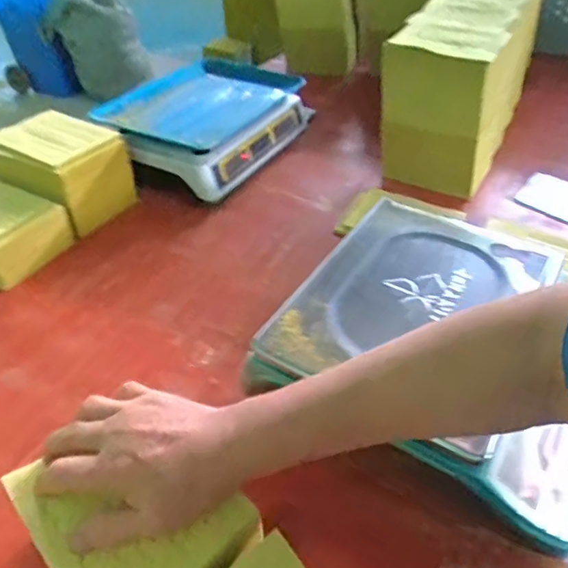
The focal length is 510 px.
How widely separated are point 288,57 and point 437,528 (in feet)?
3.629

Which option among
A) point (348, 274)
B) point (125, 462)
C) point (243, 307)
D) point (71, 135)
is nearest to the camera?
point (125, 462)

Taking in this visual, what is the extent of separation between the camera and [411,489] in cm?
47.2

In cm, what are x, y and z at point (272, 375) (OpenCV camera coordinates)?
(-1.1, 8.7, 49.2)

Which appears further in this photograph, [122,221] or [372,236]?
[122,221]

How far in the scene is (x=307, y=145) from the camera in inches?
38.23

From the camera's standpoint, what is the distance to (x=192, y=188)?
0.794 metres

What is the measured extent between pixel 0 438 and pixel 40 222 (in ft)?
0.970

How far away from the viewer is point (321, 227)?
779 mm

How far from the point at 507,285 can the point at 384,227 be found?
152mm

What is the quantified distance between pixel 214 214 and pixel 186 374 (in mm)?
305

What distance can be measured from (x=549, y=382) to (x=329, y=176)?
1.989 feet

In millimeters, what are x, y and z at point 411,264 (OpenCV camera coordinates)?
(141, -22, 559)

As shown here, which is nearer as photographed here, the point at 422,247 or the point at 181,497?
the point at 181,497

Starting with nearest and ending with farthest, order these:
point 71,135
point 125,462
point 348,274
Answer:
point 125,462 → point 348,274 → point 71,135

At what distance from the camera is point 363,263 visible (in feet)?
1.877

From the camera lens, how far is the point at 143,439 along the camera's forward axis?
0.355 meters

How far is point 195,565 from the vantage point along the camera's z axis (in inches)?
13.48

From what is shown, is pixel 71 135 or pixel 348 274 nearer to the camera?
pixel 348 274

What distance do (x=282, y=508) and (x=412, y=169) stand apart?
0.597 m

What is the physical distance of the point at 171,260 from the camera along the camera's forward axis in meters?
0.729

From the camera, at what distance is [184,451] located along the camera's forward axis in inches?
13.85

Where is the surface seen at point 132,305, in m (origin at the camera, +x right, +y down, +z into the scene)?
(-0.192, 0.027, 0.664)
